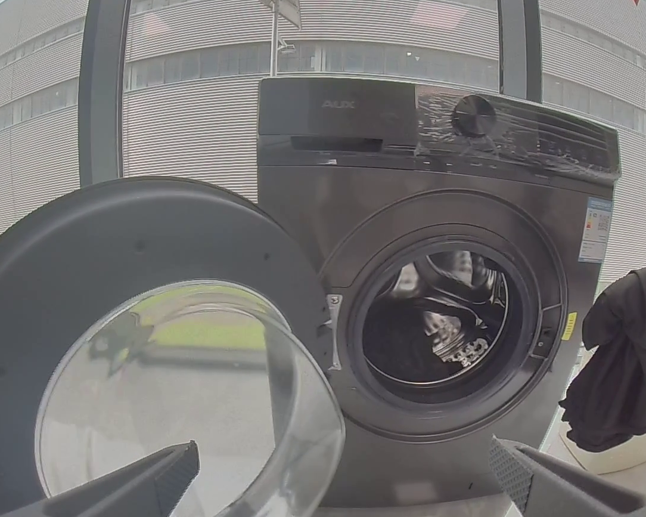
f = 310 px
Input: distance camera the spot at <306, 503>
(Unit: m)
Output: About 0.269 m
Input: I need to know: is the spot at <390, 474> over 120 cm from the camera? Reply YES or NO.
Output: NO
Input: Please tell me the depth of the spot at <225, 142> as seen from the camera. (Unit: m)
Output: About 1.037 m
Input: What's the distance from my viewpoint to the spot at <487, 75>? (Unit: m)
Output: About 0.953 m
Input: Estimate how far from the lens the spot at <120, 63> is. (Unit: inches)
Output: About 37.1 in
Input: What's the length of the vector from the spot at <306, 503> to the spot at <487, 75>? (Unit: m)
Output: About 1.304 m
